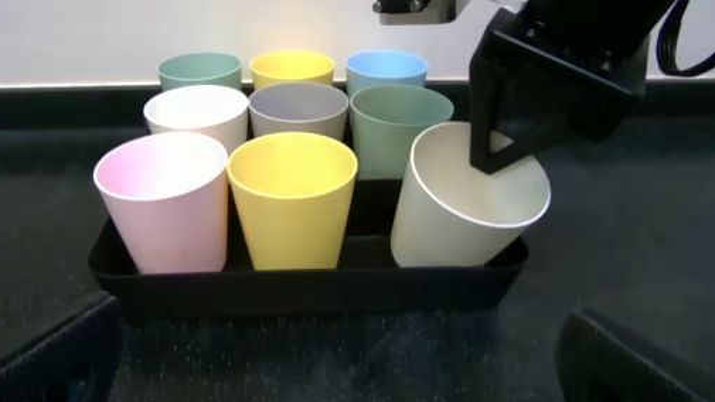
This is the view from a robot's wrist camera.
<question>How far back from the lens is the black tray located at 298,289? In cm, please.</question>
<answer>26.1 cm</answer>
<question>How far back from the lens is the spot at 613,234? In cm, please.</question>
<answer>37.4 cm</answer>
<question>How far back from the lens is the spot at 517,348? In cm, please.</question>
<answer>27.5 cm</answer>
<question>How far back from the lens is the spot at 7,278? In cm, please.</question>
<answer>28.9 cm</answer>
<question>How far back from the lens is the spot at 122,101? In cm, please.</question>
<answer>44.8 cm</answer>
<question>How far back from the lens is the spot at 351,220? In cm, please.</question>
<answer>33.6 cm</answer>
